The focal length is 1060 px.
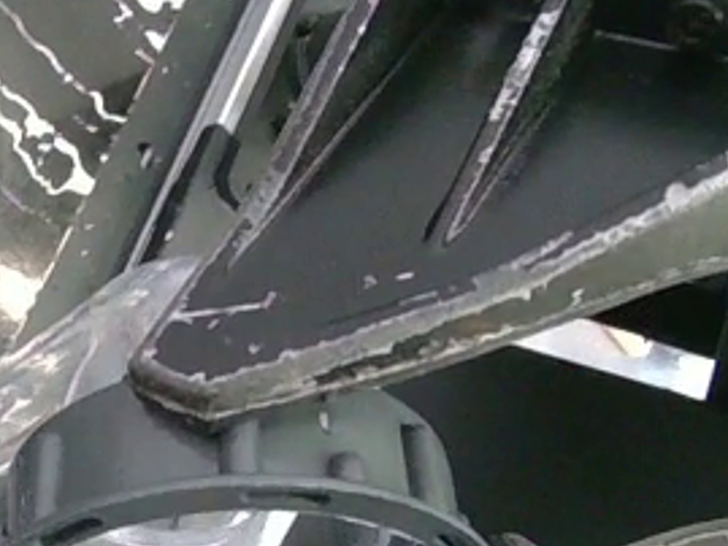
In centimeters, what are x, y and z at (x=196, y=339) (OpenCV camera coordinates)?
(-1.9, 0.7, 11.7)

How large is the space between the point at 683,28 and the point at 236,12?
1.399 ft

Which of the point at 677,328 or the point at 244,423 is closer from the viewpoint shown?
the point at 244,423

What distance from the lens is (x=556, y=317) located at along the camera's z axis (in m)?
0.122

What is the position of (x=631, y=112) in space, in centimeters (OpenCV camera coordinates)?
(3.2, -1.9, 13.5)

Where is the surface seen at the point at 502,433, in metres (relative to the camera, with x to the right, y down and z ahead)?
(0.024, 0.028, 0.185)

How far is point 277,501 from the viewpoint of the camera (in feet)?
0.381

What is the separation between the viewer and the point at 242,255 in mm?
125

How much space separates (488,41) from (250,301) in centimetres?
5.0

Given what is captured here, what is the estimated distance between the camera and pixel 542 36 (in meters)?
0.131

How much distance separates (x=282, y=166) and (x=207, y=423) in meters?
0.034

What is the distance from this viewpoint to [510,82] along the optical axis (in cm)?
13.0

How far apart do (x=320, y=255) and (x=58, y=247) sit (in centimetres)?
32.0

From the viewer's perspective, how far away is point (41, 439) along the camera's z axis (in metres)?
0.122

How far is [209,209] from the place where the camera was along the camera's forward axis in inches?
19.34

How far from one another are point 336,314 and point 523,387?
8.3 cm

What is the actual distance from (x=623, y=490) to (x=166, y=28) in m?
0.371

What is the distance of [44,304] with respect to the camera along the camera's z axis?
41.3 centimetres

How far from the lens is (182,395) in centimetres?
11.4
